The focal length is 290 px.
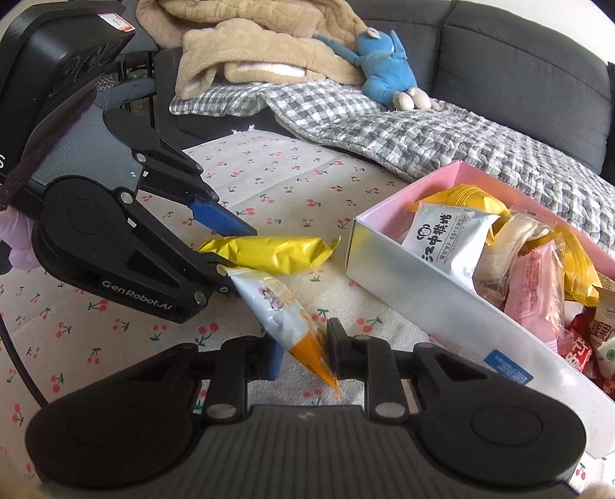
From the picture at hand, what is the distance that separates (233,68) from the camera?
547mm

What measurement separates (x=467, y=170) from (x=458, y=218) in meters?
0.14

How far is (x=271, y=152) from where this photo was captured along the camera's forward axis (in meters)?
0.38

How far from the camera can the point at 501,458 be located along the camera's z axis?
34 millimetres

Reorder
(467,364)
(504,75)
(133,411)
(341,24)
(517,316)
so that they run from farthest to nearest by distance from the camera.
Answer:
(341,24), (504,75), (517,316), (467,364), (133,411)

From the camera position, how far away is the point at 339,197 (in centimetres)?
29.5

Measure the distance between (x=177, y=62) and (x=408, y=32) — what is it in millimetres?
723

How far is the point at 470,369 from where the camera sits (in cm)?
7.0

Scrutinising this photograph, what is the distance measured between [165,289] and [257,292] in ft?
0.13

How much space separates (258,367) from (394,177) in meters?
0.31

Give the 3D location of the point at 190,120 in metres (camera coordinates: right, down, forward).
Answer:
(-0.315, -0.388, 0.675)

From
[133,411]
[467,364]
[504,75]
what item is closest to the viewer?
[133,411]

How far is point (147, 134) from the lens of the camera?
155 mm

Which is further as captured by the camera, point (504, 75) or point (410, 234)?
point (504, 75)

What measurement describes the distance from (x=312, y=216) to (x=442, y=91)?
697 mm

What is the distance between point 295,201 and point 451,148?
8.66 inches

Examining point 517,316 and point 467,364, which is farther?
point 517,316

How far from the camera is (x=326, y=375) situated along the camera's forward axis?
0.335ft

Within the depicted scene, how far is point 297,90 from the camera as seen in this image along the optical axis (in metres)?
0.46

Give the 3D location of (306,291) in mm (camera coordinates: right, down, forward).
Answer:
(1, 21, 193)

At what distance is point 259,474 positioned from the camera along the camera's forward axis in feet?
0.13

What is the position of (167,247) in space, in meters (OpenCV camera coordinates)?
(-0.064, -0.007, 0.121)

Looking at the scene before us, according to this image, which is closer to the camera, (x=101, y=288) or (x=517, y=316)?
(x=101, y=288)
